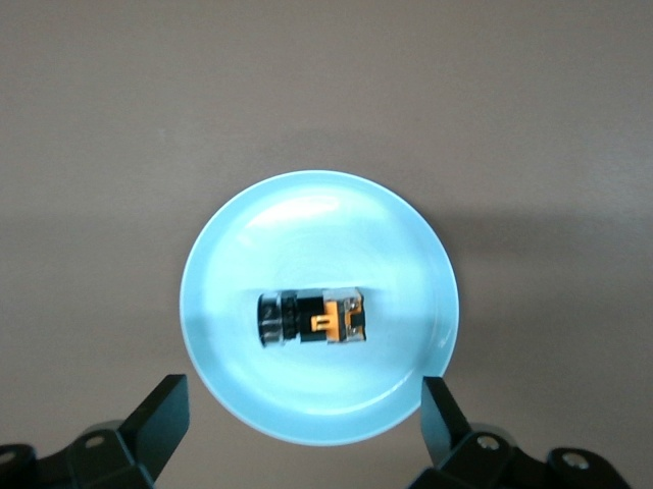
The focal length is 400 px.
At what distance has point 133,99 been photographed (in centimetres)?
27.8

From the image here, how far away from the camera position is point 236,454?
29.6 centimetres

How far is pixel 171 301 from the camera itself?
0.950ft

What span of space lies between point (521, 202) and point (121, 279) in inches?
11.33

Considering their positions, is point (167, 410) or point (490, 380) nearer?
point (167, 410)

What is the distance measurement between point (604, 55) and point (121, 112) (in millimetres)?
323

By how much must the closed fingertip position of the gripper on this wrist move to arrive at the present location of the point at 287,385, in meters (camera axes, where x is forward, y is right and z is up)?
(0.118, -0.020, -0.036)

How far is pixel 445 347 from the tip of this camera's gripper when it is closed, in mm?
125

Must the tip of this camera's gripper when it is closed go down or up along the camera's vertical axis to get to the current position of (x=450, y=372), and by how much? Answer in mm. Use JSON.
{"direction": "down", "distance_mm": 24}

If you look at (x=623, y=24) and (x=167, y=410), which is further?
(x=623, y=24)

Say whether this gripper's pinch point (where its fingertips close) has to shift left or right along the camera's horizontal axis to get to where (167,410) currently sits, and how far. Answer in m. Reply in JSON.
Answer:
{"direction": "left", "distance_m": 0.044}

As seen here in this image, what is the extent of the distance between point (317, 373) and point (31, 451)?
0.195 m

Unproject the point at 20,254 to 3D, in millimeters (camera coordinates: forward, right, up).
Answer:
(297, -234, -4)

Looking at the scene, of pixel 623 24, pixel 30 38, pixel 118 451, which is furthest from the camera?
pixel 30 38

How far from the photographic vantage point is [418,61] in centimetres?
25.8

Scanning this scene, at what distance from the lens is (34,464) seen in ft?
0.328

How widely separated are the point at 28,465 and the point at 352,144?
229mm

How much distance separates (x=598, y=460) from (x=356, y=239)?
0.608 feet

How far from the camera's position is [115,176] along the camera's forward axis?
28.4 centimetres

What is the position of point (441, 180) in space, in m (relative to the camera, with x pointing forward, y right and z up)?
(0.264, 0.074, 0.045)

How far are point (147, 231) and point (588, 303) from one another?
1.016 ft

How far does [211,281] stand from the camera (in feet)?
0.901

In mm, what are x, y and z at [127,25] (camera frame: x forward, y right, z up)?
(273, -141, 156)

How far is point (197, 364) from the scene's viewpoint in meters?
0.271

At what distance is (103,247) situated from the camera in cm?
29.0

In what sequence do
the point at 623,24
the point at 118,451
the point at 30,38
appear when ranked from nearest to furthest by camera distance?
the point at 118,451 → the point at 623,24 → the point at 30,38

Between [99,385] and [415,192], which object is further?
[99,385]
